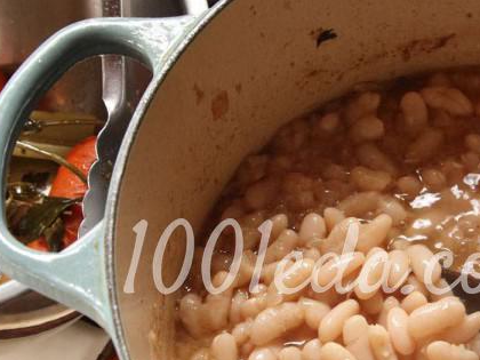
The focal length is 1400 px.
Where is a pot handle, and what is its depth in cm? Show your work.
Position in the image: (0, 140)
Edges: (25, 284), (94, 18)
Span in the image = sqrt((94 - 25)^2 + (284 - 18)^2) = 275 px
True span ≈ 10.1 cm
Distance from the camera = focal length * true span / span in the image = 1400 * 10.1 / 275 = 51.4 cm
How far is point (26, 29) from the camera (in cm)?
75.5
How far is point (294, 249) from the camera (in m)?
0.62
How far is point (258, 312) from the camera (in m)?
0.61
